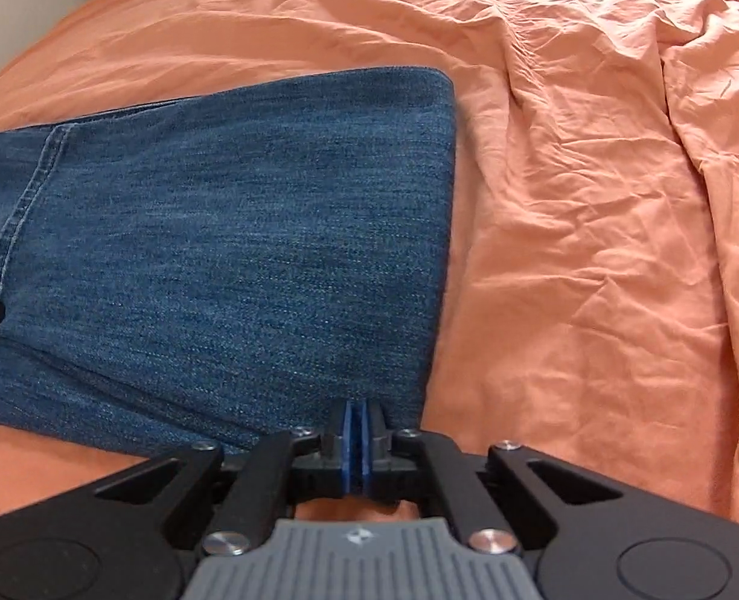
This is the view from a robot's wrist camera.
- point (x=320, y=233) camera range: 0.192m
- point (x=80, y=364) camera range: 0.165m
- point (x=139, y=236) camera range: 0.215m
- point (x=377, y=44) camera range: 0.297m
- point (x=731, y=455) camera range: 0.113m
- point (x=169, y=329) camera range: 0.172m
